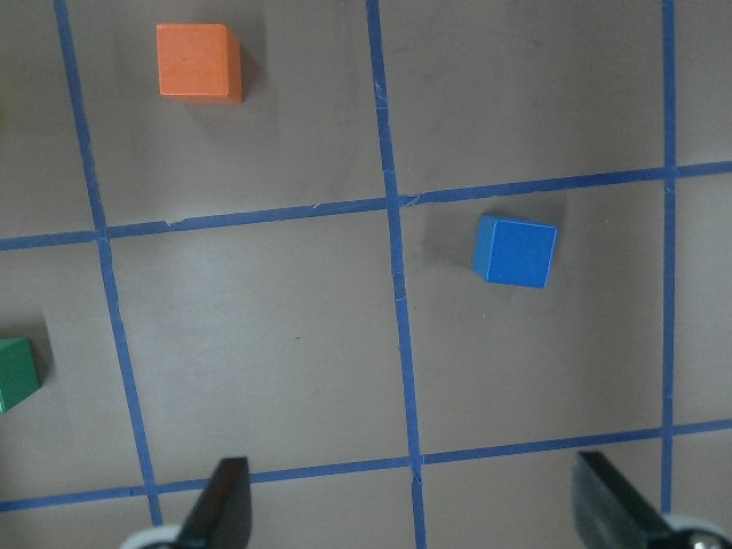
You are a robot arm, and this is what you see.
If the photo were rotated 90 degrees clockwise, would the blue block seen at <515, 251> appear above or below the green block seen at <18, 380>?
Below
If you pan a magnifier upward starting at the photo's bottom edge, which of the blue block seen at <515, 251> or the green block seen at <18, 380> does it pass over first?
The green block
Going sideways from the left border of the picture to the blue block seen at <515, 251>, would the path cross the green block seen at <18, 380>'s horizontal position?
Yes
If this photo were turned upside down, which would then appear higher in it: the green block seen at <18, 380> or the blue block seen at <515, 251>?
The green block
